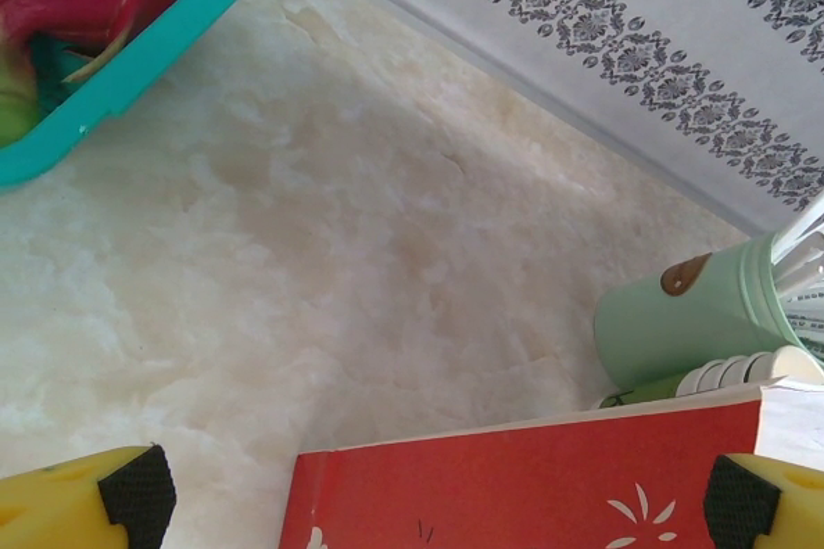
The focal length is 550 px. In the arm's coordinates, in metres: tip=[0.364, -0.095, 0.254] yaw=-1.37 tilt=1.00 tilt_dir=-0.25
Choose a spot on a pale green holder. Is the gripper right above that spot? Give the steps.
Pale green holder: pixel (655, 336)
Where the gripper would land: (177, 497)
Offset right in the picture ≈ 0.319 m
Offset up in the picture ≈ 0.124 m
Picture right, in the arm's axes = (cos(yaw), sin(yaw)) = (cos(-1.37), sin(-1.37)) = (0.199, -0.980)
Picture up, in the arm's axes = (-sin(yaw), cos(yaw)) = (0.980, 0.199)
Move = offset right * picture right + offset up * picture up = 0.319 * (0.199, -0.980) + 0.124 * (0.980, 0.199) = (0.185, -0.288) m
Goal = tip + move = (0.364, -0.095) + (0.185, -0.288) = (0.549, -0.383) m
Length of the move = sqrt(0.185^2 + (-0.288)^2) = 0.342 m
Lined up (within 0.02 m)? 0.342 >= 0.02, so no
